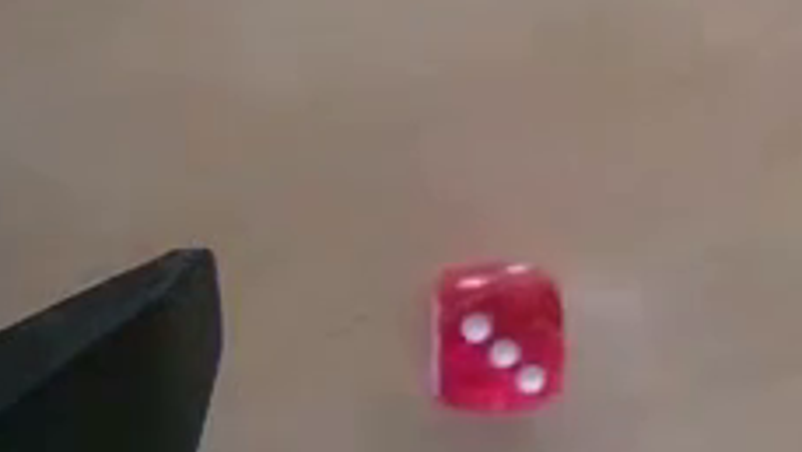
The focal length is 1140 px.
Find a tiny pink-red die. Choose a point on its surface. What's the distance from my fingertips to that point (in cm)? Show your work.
Where the fingertips would meet: pixel (637, 288), depth ≈ 11.0 cm
Tiny pink-red die: pixel (495, 338), depth ≈ 12.4 cm
Ahead = object depth - fingertip depth = 12.4 - 11.0 = 1.4 cm
Right of the fingertips ≈ -1.4 cm
Down from the fingertips ≈ 0.8 cm
Straight-line distance = √(ahead² + right² + down²) = √(1.4² + (-1.4)² + 0.8²) = 2.1 cm
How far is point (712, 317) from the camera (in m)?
0.137
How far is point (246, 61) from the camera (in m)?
0.125
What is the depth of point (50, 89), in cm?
12.2
